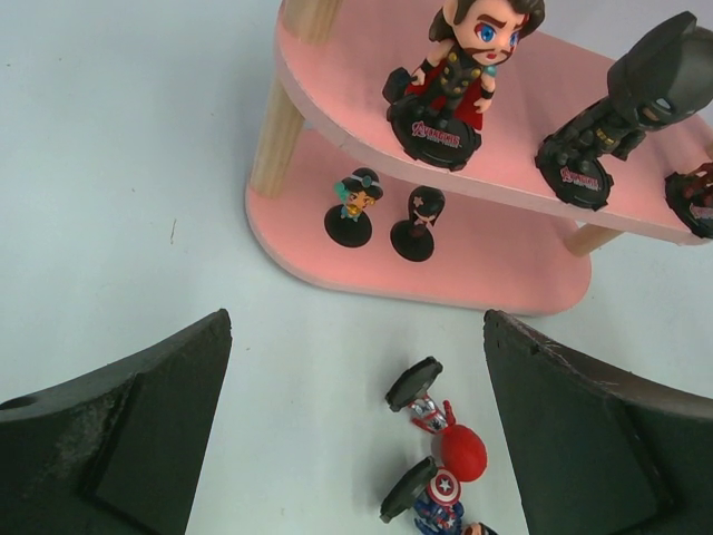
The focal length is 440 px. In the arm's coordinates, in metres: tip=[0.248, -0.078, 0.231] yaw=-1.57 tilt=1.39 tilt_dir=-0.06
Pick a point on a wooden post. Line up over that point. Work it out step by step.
Wooden post: at (591, 236)
Spot straight below the gripper: (261, 425)
Error right in the picture ~ 0.330 m
Error up in the picture ~ 0.205 m
Picture right, in the arm's axes = (cos(yaw), sin(yaw)) = (cos(-1.57), sin(-1.57)) = (0.001, -1.000)
Picture up, in the arm's axes = (-sin(yaw), cos(yaw)) = (1.000, 0.001)
Move = error right * picture right + error up * picture up = 0.330 * (0.001, -1.000) + 0.205 * (1.000, 0.001) = (0.205, -0.330) m
Goal = tip + move = (0.248, -0.078) + (0.205, -0.330) = (0.453, -0.408) m
Distance to move = sqrt(0.205**2 + (-0.330)**2) = 0.388 m
Lined up to begin with (within 0.02 m)? 0.388 >= 0.02, so no
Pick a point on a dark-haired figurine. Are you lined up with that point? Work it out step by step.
Dark-haired figurine: at (348, 225)
Spot straight below the gripper: (261, 425)
Error right in the picture ~ 0.057 m
Error up in the picture ~ 0.176 m
Picture right, in the arm's axes = (cos(yaw), sin(yaw)) = (cos(-1.57), sin(-1.57)) = (0.001, -1.000)
Picture up, in the arm's axes = (-sin(yaw), cos(yaw)) = (1.000, 0.001)
Move = error right * picture right + error up * picture up = 0.057 * (0.001, -1.000) + 0.176 * (1.000, 0.001) = (0.176, -0.057) m
Goal = tip + move = (0.248, -0.078) + (0.176, -0.057) = (0.424, -0.135) m
Distance to move = sqrt(0.176**2 + (-0.057)**2) = 0.185 m
Lined up (within 0.02 m)? 0.185 >= 0.02, so no
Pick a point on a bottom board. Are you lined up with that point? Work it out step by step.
Bottom board: at (501, 256)
Spot straight below the gripper: (261, 425)
Error right in the picture ~ 0.230 m
Error up in the picture ~ 0.178 m
Picture right, in the arm's axes = (cos(yaw), sin(yaw)) = (cos(-1.57), sin(-1.57)) = (0.001, -1.000)
Picture up, in the arm's axes = (-sin(yaw), cos(yaw)) = (1.000, 0.001)
Move = error right * picture right + error up * picture up = 0.230 * (0.001, -1.000) + 0.178 * (1.000, 0.001) = (0.178, -0.230) m
Goal = tip + move = (0.248, -0.078) + (0.178, -0.230) = (0.426, -0.308) m
Distance to move = sqrt(0.178**2 + (-0.230)**2) = 0.291 m
Lined up (within 0.02 m)? 0.291 >= 0.02, so no
